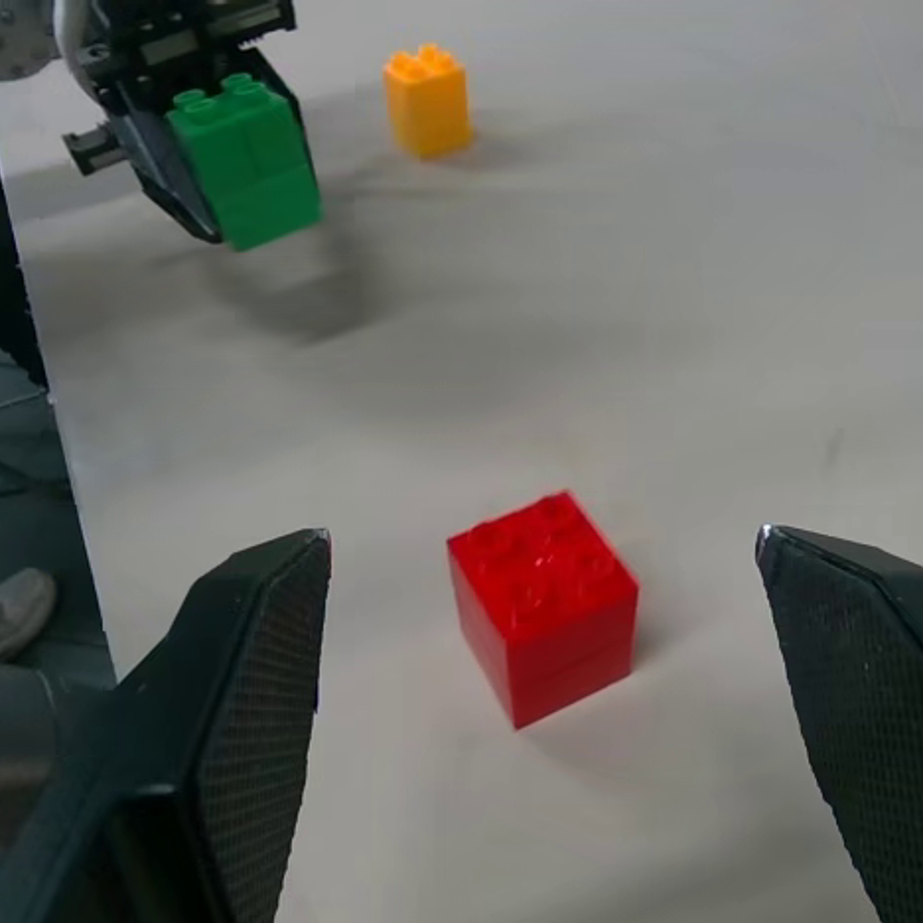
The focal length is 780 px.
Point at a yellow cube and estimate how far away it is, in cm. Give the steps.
Position in the image: (426, 97)
Opposite edges: (421, 48), (434, 158)
Span in pixels = √((434 - 421)² + (158 - 48)²) = 111 px
True span ≈ 5.0 cm
Distance from the camera = focal length · true span / span in pixels = 780 · 5.0 / 111 = 35.1 cm
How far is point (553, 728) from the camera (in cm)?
17.2
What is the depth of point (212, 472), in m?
0.24
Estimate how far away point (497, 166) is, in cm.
36.8
